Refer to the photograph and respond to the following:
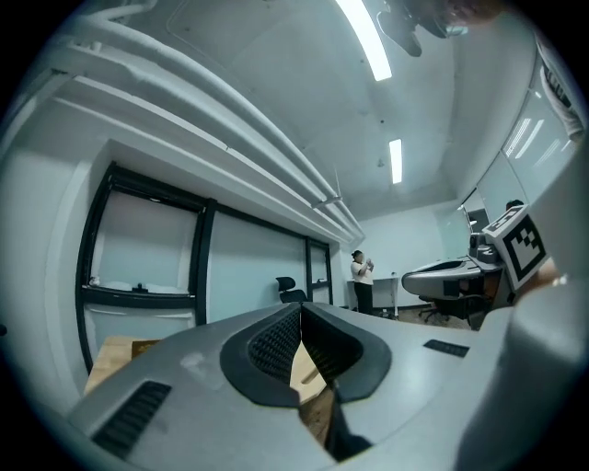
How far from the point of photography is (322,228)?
238.8 centimetres

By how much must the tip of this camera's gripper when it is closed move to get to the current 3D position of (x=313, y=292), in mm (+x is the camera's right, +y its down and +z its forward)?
(283, 929, 2167)

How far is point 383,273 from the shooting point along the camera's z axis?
9.659 ft

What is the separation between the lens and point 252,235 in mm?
1541

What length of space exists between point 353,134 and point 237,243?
7.826 ft

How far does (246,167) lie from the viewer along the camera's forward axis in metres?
1.092

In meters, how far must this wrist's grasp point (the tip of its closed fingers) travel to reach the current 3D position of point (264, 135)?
1.004

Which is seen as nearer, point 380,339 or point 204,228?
point 380,339

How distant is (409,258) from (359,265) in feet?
5.218

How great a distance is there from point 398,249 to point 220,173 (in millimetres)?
3680

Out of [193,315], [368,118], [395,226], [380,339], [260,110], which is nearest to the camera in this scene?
[380,339]

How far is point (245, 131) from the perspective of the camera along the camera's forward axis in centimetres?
81.8

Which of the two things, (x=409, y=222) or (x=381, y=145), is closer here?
(x=381, y=145)

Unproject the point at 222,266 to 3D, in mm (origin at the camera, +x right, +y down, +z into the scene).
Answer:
(-689, 291, 1186)

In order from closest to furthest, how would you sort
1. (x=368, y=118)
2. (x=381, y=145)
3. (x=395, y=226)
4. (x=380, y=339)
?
(x=380, y=339) < (x=368, y=118) < (x=381, y=145) < (x=395, y=226)

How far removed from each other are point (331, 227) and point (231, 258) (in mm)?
1884

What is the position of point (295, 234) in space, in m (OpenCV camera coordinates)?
(-0.009, -0.016, 2.202)

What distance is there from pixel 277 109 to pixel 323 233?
2.027m

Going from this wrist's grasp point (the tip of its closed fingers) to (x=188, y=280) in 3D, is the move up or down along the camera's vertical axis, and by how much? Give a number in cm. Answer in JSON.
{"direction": "down", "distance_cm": 30.6}

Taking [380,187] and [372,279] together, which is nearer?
[372,279]

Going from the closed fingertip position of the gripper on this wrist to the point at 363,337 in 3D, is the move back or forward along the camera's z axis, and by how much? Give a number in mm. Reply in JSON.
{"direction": "back", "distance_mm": 62}

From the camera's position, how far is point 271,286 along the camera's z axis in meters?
1.628

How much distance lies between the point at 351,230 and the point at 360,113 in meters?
2.146

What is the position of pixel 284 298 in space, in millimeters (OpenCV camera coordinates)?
(-122, 667, 1379)

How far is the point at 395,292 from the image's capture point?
8.639ft

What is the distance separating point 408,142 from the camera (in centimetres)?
186.8

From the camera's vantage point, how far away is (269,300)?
1.548m
